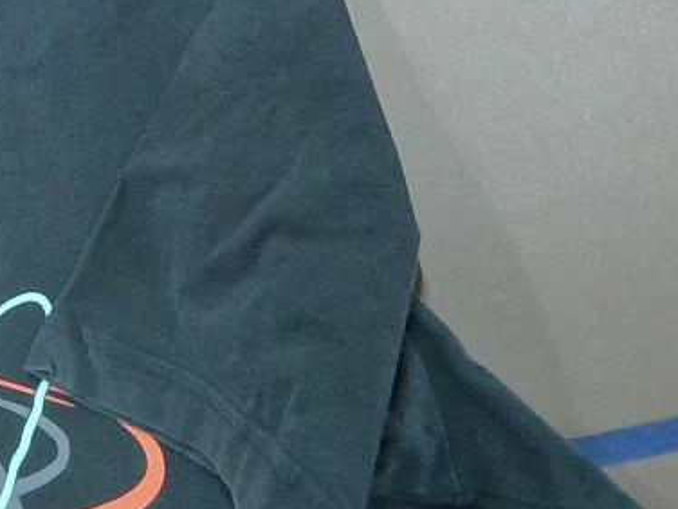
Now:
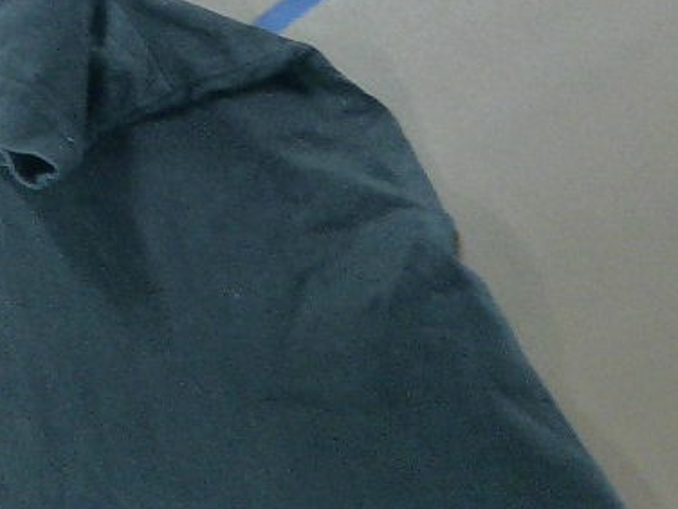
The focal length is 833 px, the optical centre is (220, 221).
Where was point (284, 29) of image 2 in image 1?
[615, 467]
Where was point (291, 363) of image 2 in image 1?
out of view
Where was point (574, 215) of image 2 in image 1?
out of view
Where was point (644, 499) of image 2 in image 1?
out of view
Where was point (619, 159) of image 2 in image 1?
out of view
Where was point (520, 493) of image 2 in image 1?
out of view
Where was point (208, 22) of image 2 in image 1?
[529, 429]
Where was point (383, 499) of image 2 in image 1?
out of view
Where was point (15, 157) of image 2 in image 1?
out of view
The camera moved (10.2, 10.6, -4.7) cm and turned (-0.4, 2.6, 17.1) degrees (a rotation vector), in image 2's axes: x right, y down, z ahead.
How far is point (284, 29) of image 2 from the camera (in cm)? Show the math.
In image 1: (615, 467)
Lens distortion: small
Corrected for the turn = (615, 467) rotated by (0.4, -2.6, -17.1) degrees = (622, 337)
Shift in x = 622 − 284 = 338 px
Pixels from centre = 622 − 220 = 402 px
Depth = (focal length × move right − pixels from centre × move ahead) / shift = (833 × 10.2 − 402 × (-4.7)) / 338 = (8496.6 − (-1889.4)) / 338 = 10386 / 338 = 30.7 cm
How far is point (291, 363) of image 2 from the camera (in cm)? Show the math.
In image 1: out of view, so can't triangulate
Estimated depth ≈ 28.5 cm
